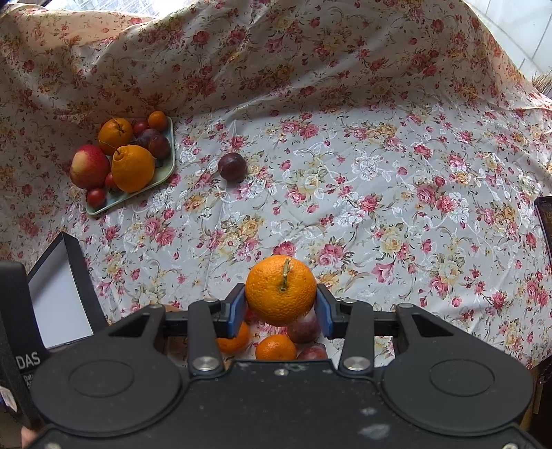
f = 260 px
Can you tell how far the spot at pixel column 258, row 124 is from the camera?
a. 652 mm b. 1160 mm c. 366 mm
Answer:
c. 366 mm
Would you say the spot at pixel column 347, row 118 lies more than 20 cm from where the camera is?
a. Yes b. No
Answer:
a. Yes
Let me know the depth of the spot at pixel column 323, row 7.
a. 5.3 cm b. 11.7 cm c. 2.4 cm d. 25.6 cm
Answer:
d. 25.6 cm
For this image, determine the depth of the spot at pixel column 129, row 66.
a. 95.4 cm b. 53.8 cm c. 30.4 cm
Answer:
c. 30.4 cm
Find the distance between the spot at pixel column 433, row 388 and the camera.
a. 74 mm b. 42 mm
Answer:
b. 42 mm
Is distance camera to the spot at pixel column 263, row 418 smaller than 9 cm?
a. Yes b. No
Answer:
a. Yes
